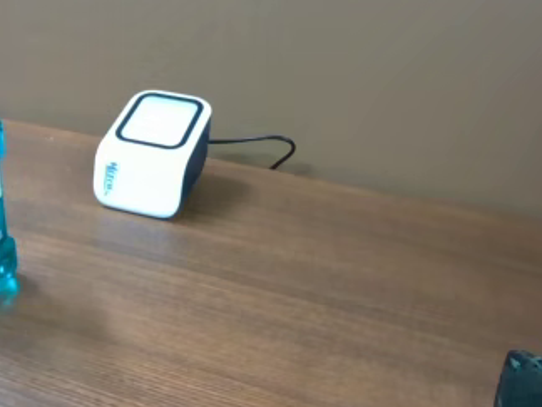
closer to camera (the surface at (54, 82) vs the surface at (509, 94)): the surface at (509, 94)
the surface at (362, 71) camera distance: 60.3 cm
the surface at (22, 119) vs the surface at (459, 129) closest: the surface at (459, 129)
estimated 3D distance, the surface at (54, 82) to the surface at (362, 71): 39.1 cm
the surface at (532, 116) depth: 59.0 cm
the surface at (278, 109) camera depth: 64.1 cm
